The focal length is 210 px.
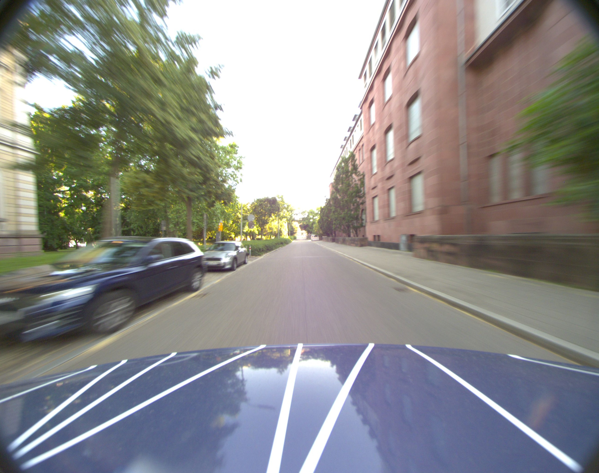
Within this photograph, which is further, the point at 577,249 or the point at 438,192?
the point at 438,192

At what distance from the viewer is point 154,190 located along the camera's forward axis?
1335 cm

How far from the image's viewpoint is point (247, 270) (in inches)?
439

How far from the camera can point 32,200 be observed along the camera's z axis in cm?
1513

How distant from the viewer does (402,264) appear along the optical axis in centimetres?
982

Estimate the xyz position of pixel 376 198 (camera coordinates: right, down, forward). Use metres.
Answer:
(7.13, -3.80, 19.73)

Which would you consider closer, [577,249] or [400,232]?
[577,249]

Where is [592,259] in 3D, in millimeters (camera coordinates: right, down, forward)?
(5818, 400, 4193)

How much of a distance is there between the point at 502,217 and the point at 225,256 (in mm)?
12544

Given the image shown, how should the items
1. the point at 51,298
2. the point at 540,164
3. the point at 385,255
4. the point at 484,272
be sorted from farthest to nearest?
the point at 385,255 > the point at 484,272 > the point at 540,164 > the point at 51,298

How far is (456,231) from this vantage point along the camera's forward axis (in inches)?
400

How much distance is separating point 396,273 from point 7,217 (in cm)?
2393

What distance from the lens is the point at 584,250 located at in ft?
14.2

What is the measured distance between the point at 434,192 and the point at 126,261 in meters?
12.7

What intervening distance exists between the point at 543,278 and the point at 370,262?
6725 millimetres

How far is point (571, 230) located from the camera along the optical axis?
679 centimetres

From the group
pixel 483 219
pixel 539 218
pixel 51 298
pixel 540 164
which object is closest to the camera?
pixel 51 298

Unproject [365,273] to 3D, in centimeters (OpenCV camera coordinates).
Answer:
(287, 151, 925)

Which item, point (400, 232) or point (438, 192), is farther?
point (400, 232)

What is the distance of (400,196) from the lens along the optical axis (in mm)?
14110

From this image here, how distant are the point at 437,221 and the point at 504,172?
318 centimetres

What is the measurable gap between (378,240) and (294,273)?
1204 cm

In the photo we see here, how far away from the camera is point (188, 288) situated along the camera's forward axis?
606cm
